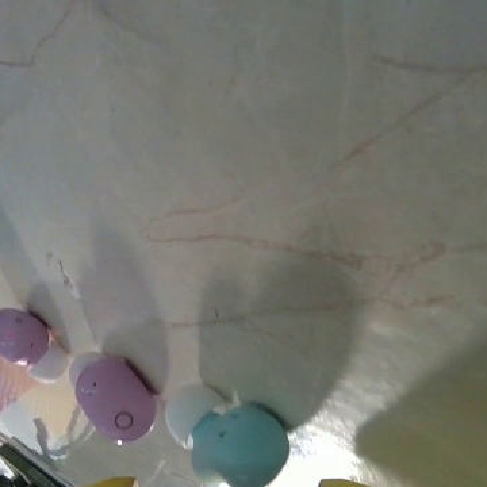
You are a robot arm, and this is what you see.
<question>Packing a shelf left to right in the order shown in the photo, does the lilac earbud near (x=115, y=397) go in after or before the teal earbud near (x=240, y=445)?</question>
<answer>Before.</answer>
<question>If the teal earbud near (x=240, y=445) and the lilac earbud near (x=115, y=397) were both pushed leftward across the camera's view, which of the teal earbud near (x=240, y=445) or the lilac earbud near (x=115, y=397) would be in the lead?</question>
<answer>The lilac earbud.</answer>
